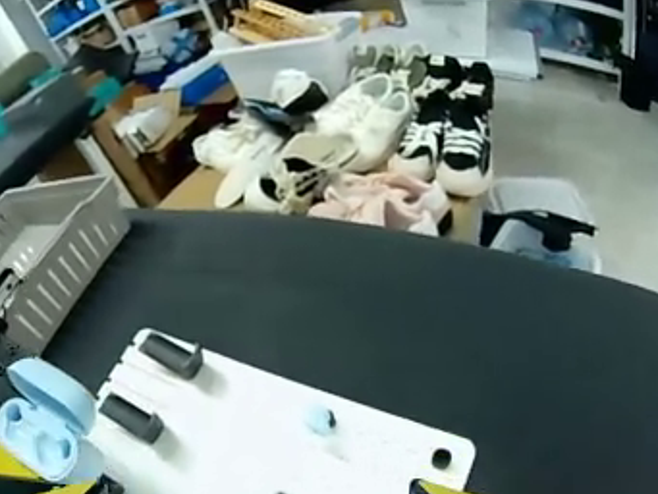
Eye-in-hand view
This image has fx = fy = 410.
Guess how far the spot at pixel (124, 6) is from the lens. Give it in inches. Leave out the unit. 121
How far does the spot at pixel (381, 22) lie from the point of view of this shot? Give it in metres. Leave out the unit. 1.61
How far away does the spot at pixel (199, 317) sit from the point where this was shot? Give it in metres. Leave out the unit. 0.35
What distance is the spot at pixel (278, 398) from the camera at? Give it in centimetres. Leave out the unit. 27
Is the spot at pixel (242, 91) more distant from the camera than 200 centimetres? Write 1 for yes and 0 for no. 0
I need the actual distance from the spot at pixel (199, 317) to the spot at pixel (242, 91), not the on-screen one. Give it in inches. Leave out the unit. 40
